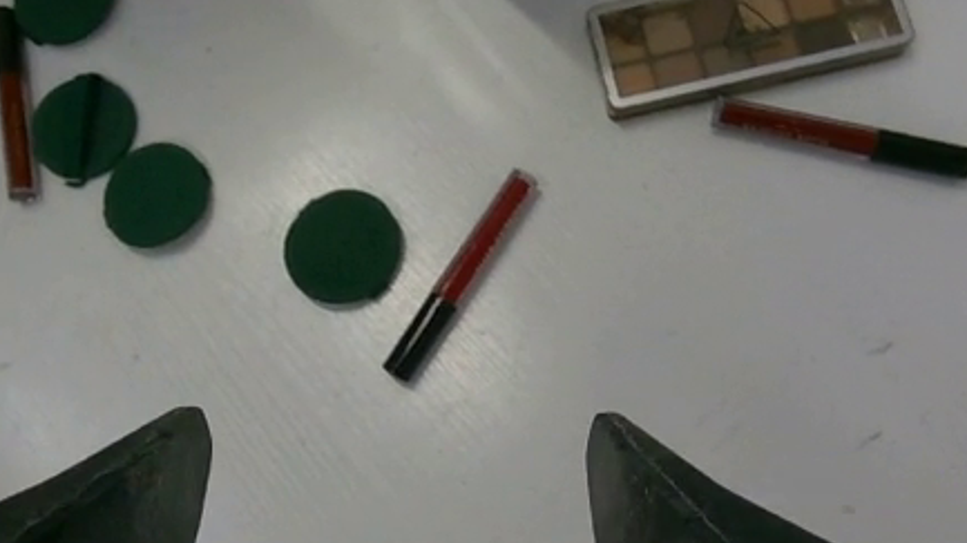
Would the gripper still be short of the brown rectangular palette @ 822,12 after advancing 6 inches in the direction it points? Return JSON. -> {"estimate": true}
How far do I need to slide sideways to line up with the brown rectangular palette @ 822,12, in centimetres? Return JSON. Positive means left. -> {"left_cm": -17.5}
